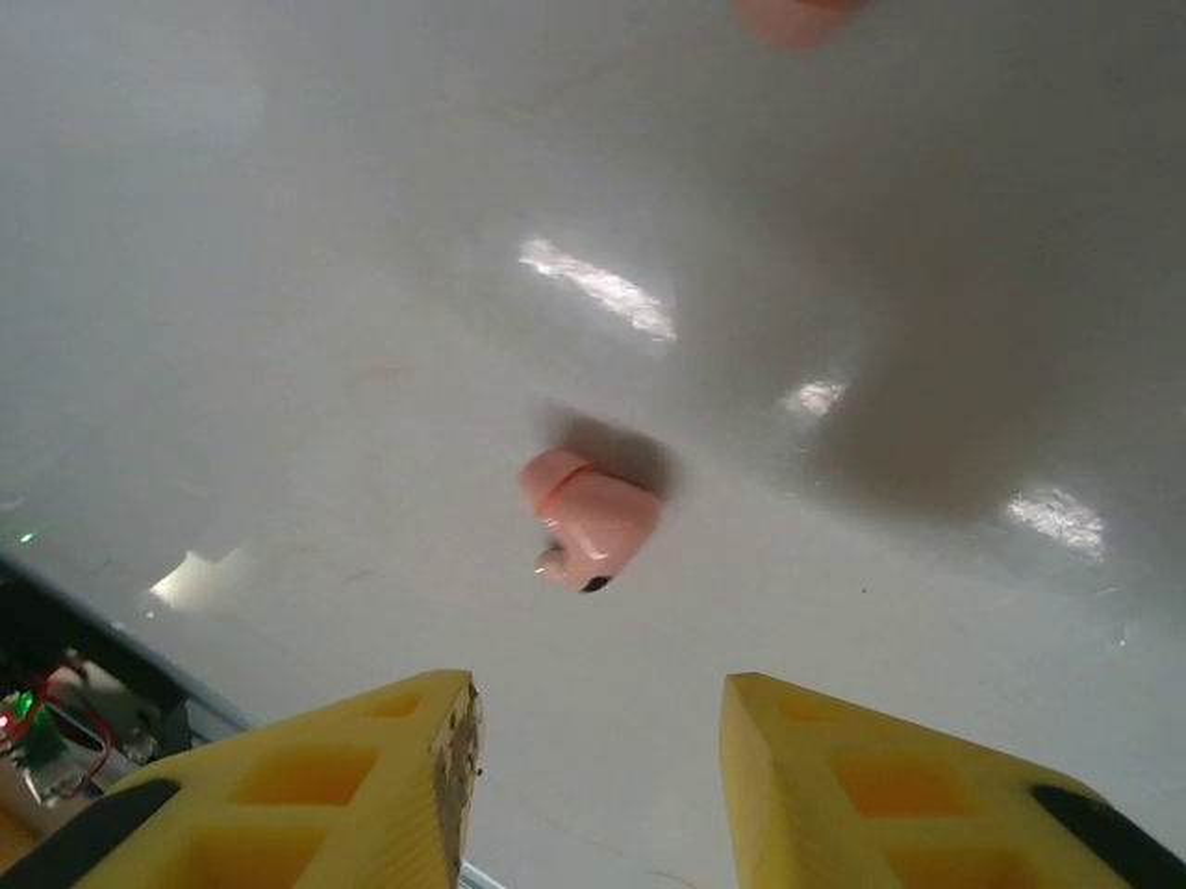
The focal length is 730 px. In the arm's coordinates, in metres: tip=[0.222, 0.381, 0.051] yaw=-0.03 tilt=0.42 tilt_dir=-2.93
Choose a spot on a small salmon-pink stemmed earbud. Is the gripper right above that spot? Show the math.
Small salmon-pink stemmed earbud: pixel (599, 517)
Where the gripper would land: (687, 539)
Error right in the image ≈ -0.011 m
Error up in the image ≈ 0.010 m
Image right, in the arm's axes = (cos(yaw), sin(yaw)) = (cos(-0.03), sin(-0.03)) = (1.000, -0.030)
Image up, in the arm's axes = (-sin(yaw), cos(yaw)) = (0.030, 1.000)
Move = error right × image right + error up × image up = -0.011 × (1.000, -0.030) + 0.010 × (0.030, 1.000) = (-0.011, 0.010) m
New position = tip + move = (0.222, 0.381) + (-0.011, 0.010) = (0.211, 0.391) m
Distance to move = √((-0.011)² + 0.010²) = 0.015 m
Lined up (within 0.02 m)? 0.015 < 0.02, so yes
